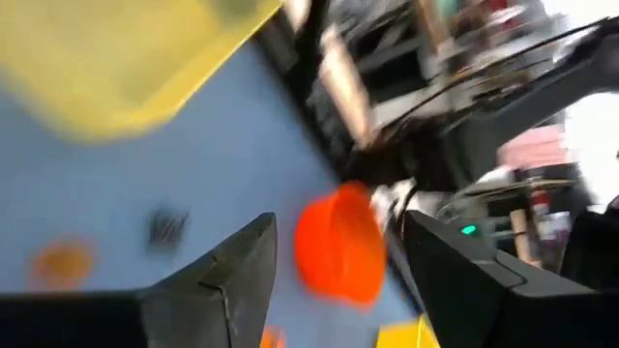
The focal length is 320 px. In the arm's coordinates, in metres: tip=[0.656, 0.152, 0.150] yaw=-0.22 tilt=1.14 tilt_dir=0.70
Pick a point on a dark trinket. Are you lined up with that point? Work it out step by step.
Dark trinket: at (168, 225)
Where the gripper would land if lowered vertically: (134, 265)
Gap right in the picture ≈ 0.012 m
Gap up in the picture ≈ 0.026 m
Picture right, in the arm's axes = (cos(yaw), sin(yaw)) = (cos(-0.22), sin(-0.22)) = (0.976, -0.218)
Picture up, in the arm's axes = (-sin(yaw), cos(yaw)) = (0.218, 0.976)
Move = gap right · picture right + gap up · picture up = 0.012 · (0.976, -0.218) + 0.026 · (0.218, 0.976) = (0.017, 0.023) m
New position = tip + move = (0.656, 0.152) + (0.017, 0.023) = (0.673, 0.175) m
Length of the move = √(0.017² + 0.023²) = 0.029 m
Lined up (within 0.02 m)? 0.029 ≥ 0.02, so no
